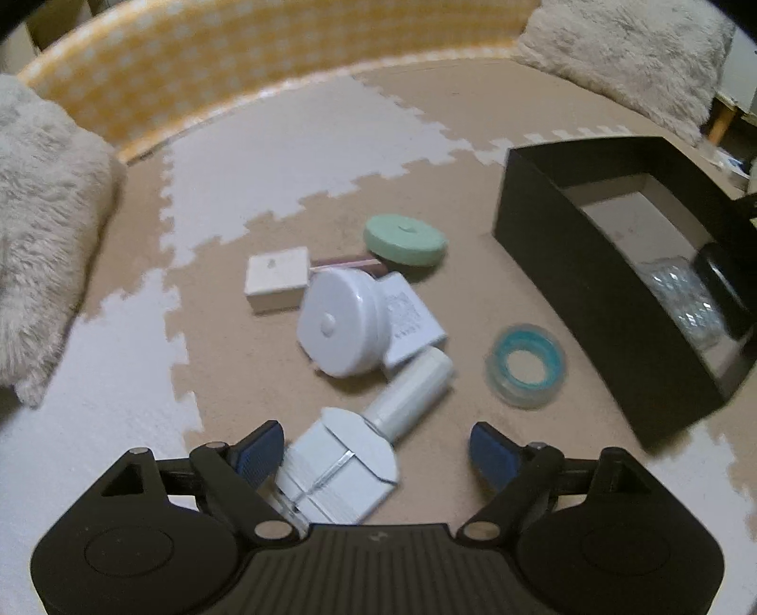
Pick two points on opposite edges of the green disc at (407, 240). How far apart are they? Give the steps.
True size ≈ 5.0 cm
Opposite edges: (364, 231), (446, 250)
Apparent size = √((446 - 364)² + (250 - 231)²) = 84 px
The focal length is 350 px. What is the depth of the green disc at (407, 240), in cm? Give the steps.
Depth = focal length · true size / apparent size = 350 · 5.0 / 84 = 20.8 cm
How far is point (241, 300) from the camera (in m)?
0.219
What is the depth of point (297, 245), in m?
0.239
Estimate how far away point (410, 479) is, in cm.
15.9
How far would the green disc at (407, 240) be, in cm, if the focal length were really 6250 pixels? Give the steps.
Depth = focal length · true size / apparent size = 6250 · 5.0 / 84 = 372.0 cm
